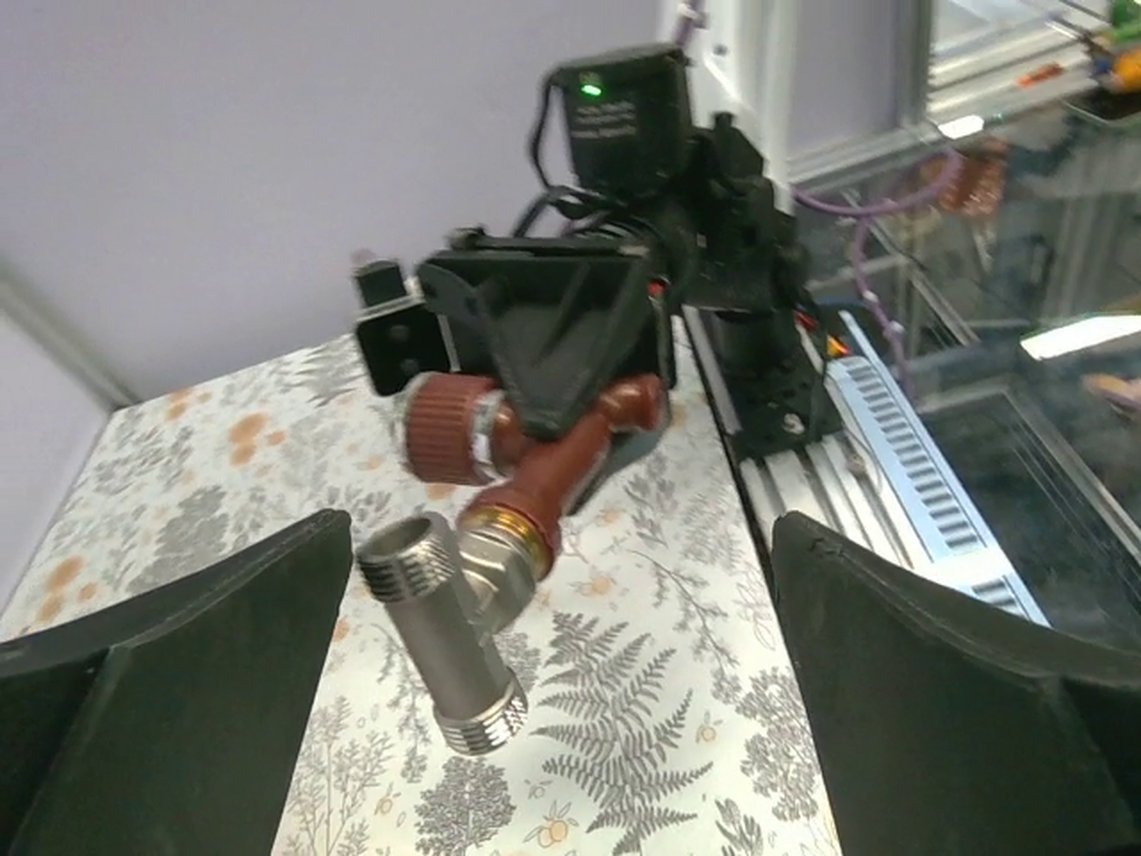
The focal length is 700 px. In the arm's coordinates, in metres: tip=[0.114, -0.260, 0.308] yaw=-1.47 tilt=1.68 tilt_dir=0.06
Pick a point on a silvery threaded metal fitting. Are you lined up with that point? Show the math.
Silvery threaded metal fitting: at (410, 562)
Spot straight below the gripper: below the picture
Error right in the picture ≈ -0.024 m
Error up in the picture ≈ -0.017 m (measured in the arm's xy plane; from this camera angle, the point appears above the landing spot)
Picture right, in the arm's axes = (cos(yaw), sin(yaw)) = (cos(-1.47), sin(-1.47)) = (0.101, -0.995)
Picture up, in the arm's axes = (-sin(yaw), cos(yaw)) = (0.995, 0.101)
Move = error right × picture right + error up × picture up = -0.024 × (0.101, -0.995) + (-0.017) × (0.995, 0.101) = (-0.019, 0.022) m
New position = tip + move = (0.114, -0.260) + (-0.019, 0.022) = (0.095, -0.238) m
Distance to move = √((-0.019)² + 0.022²) = 0.029 m
Lined up (within 0.02 m)? 0.029 ≥ 0.02, so no
